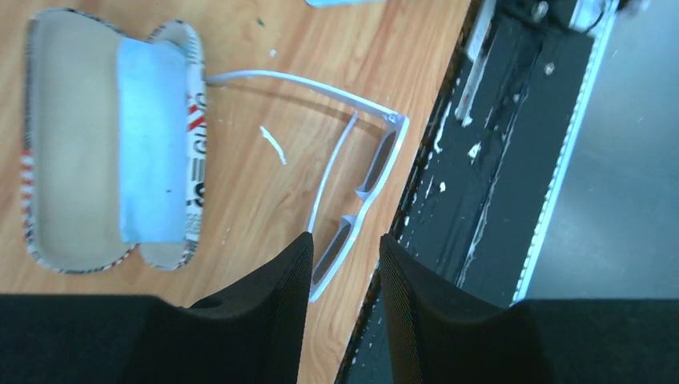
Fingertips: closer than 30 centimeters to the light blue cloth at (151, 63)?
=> yep
